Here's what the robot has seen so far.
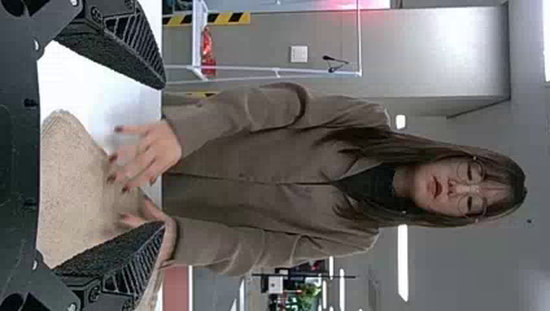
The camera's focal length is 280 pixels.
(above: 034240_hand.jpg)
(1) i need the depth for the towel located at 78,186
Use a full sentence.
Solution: Looking through the camera, the towel located at 78,186 is about 1.3 ft away.
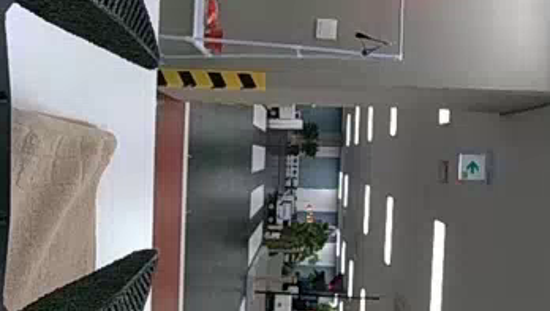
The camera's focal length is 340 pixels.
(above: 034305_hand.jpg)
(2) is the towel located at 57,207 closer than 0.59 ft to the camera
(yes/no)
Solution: No
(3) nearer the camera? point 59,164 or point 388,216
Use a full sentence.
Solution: Point 59,164 and point 388,216 differ in depth, and the closer of them is point 59,164.
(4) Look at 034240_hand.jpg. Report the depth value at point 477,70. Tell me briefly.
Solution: Point 477,70 appears at a camera distance of 6.7 ft.
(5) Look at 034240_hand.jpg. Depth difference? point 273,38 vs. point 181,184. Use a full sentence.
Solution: With point 181,184 set to zero depth, point 273,38 sits at 4.8 ft.
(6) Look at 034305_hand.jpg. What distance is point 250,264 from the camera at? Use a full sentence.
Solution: From where the picture was taken, point 250,264 is about 23.2 ft away.
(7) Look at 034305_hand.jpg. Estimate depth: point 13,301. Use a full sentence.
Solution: The distance between the camera and point 13,301 comes out to 1.1 ft.
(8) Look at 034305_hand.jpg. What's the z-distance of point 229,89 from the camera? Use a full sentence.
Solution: Seen from the camera, point 229,89 lies at a depth of 7.2 ft.
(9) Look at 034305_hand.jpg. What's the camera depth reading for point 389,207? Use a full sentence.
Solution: Seen from the camera, point 389,207 lies at a depth of 20.8 ft.
